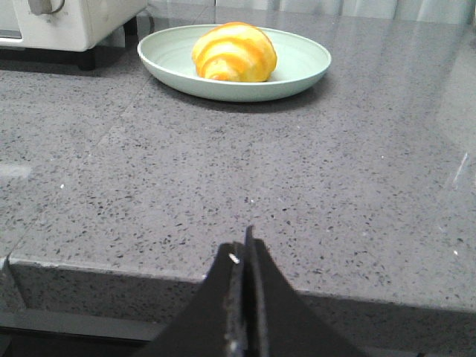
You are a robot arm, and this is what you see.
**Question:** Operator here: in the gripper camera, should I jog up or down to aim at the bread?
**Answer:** Up

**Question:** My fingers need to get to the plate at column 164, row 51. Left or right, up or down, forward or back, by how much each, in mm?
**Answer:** Left 83 millimetres, up 51 millimetres, forward 323 millimetres

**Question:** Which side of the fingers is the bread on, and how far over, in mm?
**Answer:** Left 5 millimetres

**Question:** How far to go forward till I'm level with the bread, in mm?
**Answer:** About 241 millimetres

